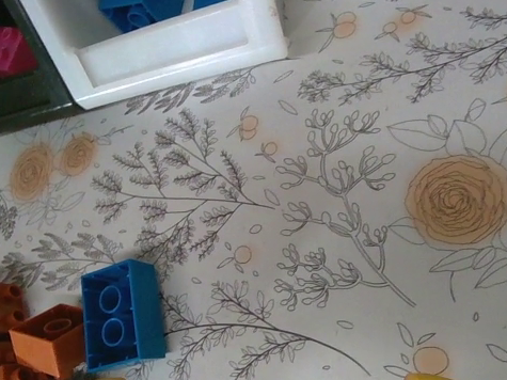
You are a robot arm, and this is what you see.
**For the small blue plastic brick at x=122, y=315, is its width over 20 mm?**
yes

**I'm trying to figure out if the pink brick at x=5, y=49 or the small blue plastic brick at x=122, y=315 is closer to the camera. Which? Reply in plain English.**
Of the pink brick at x=5, y=49 and the small blue plastic brick at x=122, y=315, the shallower in depth is the small blue plastic brick.

